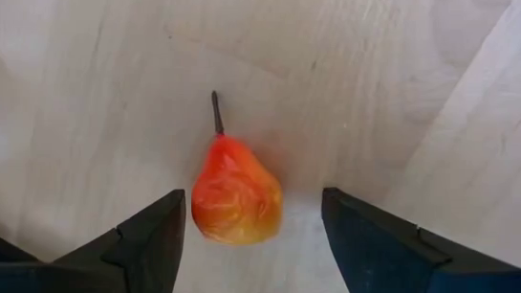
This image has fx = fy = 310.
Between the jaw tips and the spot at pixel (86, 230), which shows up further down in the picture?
the spot at pixel (86, 230)
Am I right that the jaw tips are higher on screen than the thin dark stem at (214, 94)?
no
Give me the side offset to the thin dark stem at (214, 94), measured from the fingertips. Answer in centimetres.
left 1.3 cm
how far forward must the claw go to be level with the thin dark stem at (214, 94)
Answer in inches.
0.4 in
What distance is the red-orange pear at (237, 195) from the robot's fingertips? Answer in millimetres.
18 mm
